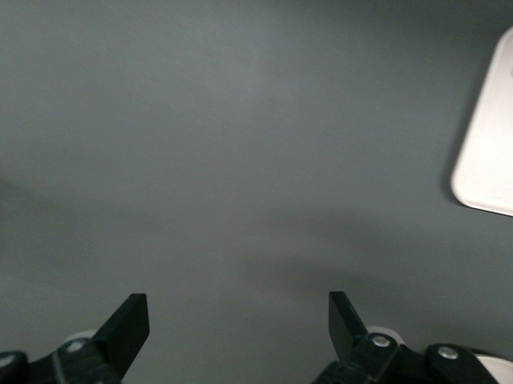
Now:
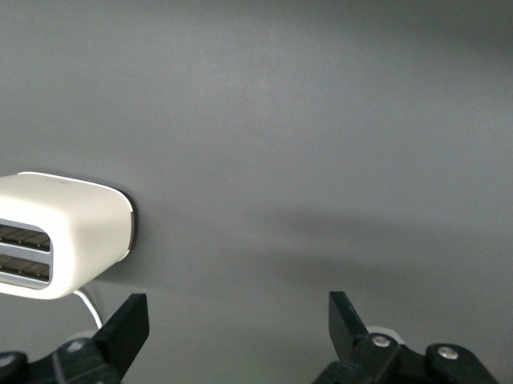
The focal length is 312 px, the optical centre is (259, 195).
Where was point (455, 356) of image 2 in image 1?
on the gripper
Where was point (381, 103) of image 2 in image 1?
[235, 77]
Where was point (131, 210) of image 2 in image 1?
out of view
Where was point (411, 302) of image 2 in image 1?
[270, 307]
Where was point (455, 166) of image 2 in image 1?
[317, 155]
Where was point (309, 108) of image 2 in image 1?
[156, 77]
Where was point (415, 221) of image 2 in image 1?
[273, 216]
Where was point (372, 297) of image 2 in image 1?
[227, 298]
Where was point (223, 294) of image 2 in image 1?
[69, 282]
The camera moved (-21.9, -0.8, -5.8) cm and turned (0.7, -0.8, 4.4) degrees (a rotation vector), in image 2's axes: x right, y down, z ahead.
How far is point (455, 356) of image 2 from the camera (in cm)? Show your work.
Match in image 1: it moves with the camera, so can't triangulate
Depth by eye ~ 9.4 cm
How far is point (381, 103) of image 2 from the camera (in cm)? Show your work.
Match in image 1: (235, 77)
Lens distortion: small
Corrected for the turn = (235, 77) rotated by (-0.7, 0.8, -4.4) degrees = (231, 83)
Disparity in x = 231 - 381 = -150 px
Pixels from centre = 231 - 259 = -28 px
Depth = (focal length * move right - pixels from centre * move ahead) / disparity = (312 * (-21.9) - (-28) * (-5.8)) / (-150) = (-6832.8 - 162.4) / (-150) = -6995.2 / (-150) = 46.6 cm
